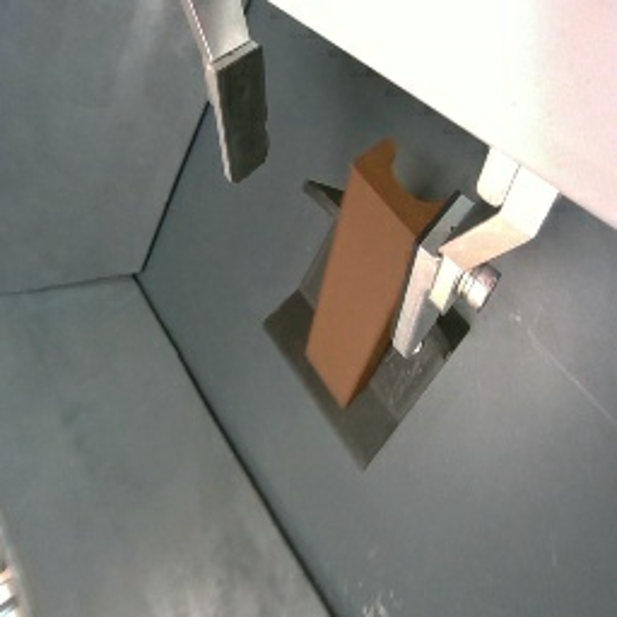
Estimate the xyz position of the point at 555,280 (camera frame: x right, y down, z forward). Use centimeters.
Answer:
(16.3, -1.3, 23.9)

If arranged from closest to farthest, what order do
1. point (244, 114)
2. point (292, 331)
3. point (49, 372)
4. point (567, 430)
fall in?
point (244, 114) → point (567, 430) → point (292, 331) → point (49, 372)

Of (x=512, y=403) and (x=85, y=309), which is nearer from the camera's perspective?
(x=512, y=403)

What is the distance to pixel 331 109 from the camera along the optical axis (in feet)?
1.02

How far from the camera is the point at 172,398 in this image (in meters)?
0.40

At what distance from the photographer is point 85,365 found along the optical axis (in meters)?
0.41

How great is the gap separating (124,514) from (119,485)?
0.02 meters

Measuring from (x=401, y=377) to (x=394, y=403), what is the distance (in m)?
0.02

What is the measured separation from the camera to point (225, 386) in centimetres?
39.4

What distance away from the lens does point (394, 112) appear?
284mm

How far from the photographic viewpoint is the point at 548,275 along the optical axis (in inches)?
9.47

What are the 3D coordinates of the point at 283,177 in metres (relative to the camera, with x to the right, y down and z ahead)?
(-0.016, -0.089, 0.338)

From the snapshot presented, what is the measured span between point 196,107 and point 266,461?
27.3 cm

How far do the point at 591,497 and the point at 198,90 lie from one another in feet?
1.32

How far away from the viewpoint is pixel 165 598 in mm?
337

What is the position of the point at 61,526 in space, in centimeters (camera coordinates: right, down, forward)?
(-23.0, 15.7, 35.7)

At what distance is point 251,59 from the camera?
0.451 feet

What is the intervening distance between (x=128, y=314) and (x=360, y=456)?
29.9 centimetres

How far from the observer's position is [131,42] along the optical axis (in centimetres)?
34.4

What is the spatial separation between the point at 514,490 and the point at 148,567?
315mm

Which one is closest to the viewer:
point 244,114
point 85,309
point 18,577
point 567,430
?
point 244,114

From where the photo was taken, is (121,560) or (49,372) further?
(49,372)

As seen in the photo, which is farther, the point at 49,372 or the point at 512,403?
the point at 49,372
